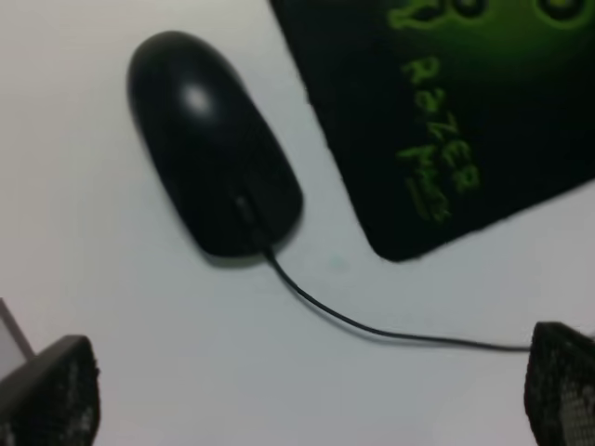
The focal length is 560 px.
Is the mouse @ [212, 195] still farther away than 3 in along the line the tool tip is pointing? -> yes
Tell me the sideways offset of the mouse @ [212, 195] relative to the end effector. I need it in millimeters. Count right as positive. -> -42
